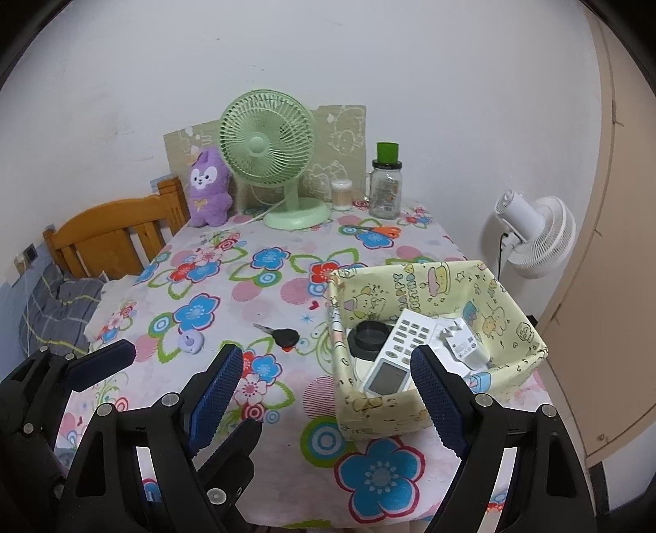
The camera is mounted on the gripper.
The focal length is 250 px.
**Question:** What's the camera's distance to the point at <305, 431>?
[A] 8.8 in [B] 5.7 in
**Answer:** [A]

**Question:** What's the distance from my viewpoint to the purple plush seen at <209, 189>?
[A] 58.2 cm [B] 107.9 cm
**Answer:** [A]

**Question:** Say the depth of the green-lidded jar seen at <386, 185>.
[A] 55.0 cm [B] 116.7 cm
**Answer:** [A]

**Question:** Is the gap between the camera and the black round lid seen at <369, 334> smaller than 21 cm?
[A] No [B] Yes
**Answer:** [A]

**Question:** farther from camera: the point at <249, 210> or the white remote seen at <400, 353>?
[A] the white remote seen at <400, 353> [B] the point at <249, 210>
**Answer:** [B]

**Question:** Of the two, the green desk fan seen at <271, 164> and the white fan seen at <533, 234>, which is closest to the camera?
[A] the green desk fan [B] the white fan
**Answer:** [A]

